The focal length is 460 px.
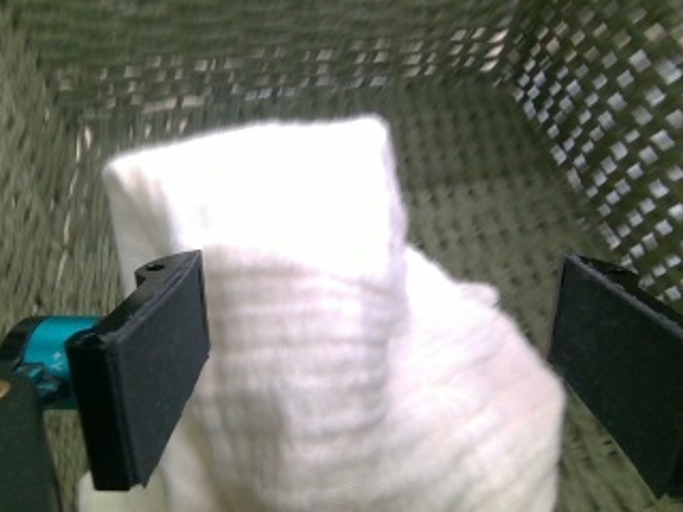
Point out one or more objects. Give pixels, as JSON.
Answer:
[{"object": "cloth", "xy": [329, 321]}]

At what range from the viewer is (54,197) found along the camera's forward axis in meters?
0.221

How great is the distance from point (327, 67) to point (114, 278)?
0.521ft

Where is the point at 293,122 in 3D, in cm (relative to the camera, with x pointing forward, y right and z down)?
(26.0, -2.7, -7.5)

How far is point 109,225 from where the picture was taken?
0.716 ft

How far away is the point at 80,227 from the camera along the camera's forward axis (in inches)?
8.58

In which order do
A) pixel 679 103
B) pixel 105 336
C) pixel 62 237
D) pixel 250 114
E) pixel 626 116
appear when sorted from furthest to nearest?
pixel 250 114, pixel 62 237, pixel 626 116, pixel 679 103, pixel 105 336

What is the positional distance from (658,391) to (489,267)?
14.0 centimetres

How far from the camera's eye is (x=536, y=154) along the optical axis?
0.812 ft

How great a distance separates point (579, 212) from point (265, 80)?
179 millimetres

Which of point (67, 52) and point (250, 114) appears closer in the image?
point (67, 52)

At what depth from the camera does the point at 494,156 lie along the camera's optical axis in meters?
0.247

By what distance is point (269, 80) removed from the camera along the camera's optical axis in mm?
259

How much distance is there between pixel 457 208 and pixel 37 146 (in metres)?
0.197

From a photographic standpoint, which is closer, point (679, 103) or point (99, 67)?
point (679, 103)

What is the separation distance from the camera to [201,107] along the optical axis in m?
0.261

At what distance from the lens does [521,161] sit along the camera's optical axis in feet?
0.804

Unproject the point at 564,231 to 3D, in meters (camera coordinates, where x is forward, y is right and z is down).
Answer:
(0.219, 0.105, -0.012)
